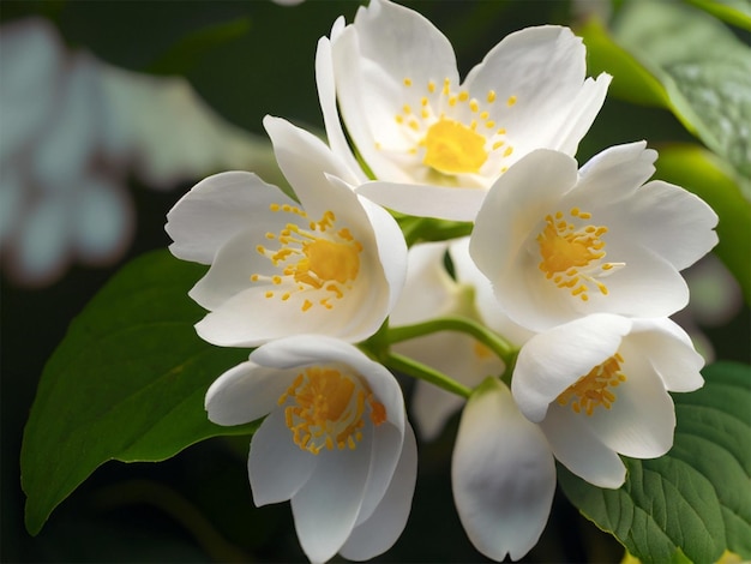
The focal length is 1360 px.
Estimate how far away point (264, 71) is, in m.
0.257
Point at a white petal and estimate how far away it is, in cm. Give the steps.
Pixel: (336, 354)
Endpoints: (271, 341), (403, 399)
Size in the image = sqrt((403 - 271)^2 + (399 - 341)^2) = 144 px
Actual size: about 1.7 cm
Depth = focal length * actual size / size in the image = 1360 * 1.7 / 144 = 16.1 cm
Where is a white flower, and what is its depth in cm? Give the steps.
Pixel: (588, 237)
Endpoints: (470, 244), (713, 232)
Size in the image = sqrt((713 - 470)^2 + (244 - 232)^2) = 243 px
Actual size: about 3.1 cm
Depth = focal length * actual size / size in the image = 1360 * 3.1 / 243 = 17.3 cm
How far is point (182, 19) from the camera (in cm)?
25.3
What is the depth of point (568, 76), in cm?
18.8
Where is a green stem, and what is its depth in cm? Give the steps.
Pixel: (460, 327)
Endpoints: (390, 328), (517, 349)
Size in the image = sqrt((517 - 390)^2 + (349 - 328)^2) = 129 px
Actual size: about 1.8 cm
Depth = focal length * actual size / size in the image = 1360 * 1.8 / 129 = 19.0 cm
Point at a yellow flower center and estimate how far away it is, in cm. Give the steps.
Pixel: (452, 129)
Endpoints: (402, 107), (510, 154)
Size in the image = sqrt((510 - 402)^2 + (154 - 107)^2) = 118 px
Actual size: about 1.7 cm
Depth = focal length * actual size / size in the image = 1360 * 1.7 / 118 = 19.6 cm
